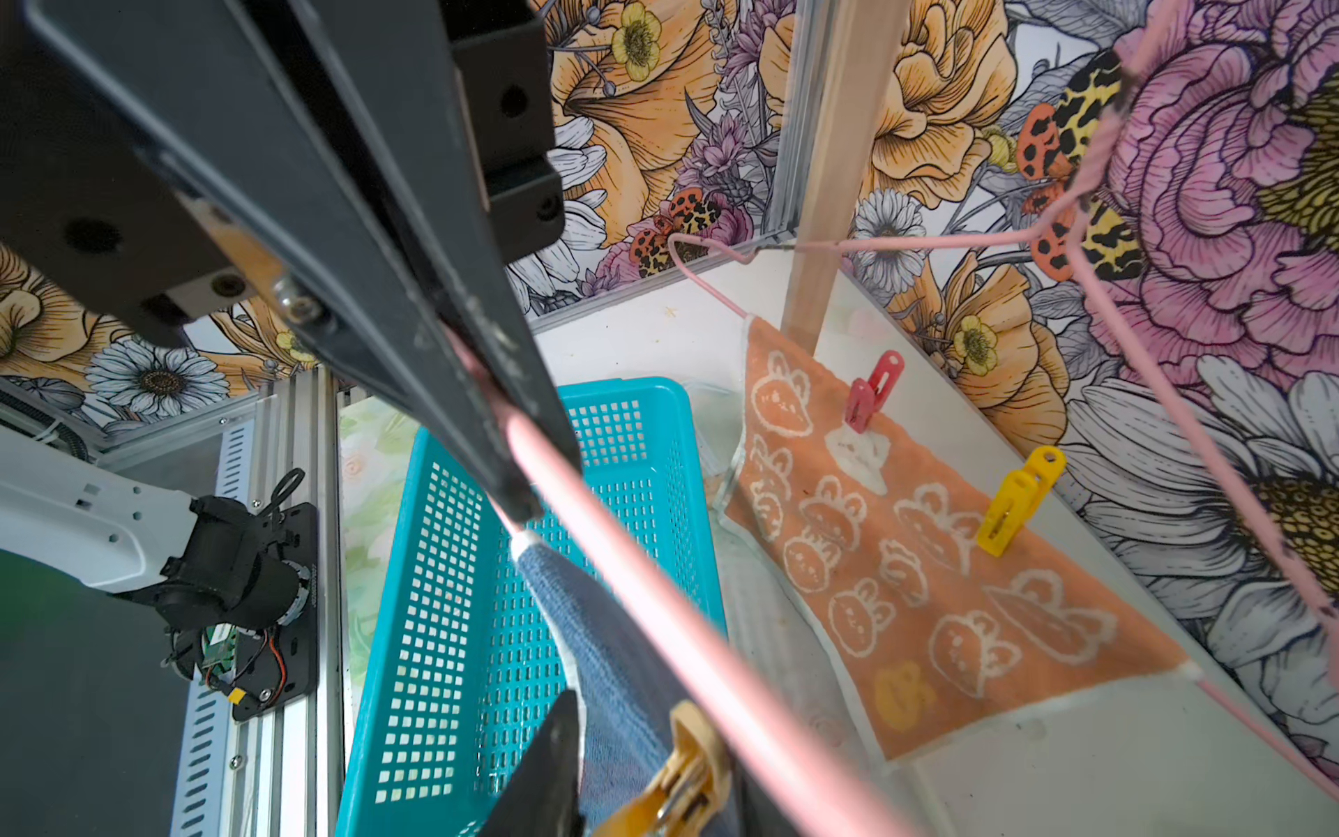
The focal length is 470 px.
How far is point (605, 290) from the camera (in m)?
0.722
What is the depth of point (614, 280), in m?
0.716
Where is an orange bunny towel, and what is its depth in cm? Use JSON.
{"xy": [964, 635], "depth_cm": 29.3}
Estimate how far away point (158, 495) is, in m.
0.362
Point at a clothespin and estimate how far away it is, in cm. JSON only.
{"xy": [1029, 483], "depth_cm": 19.7}
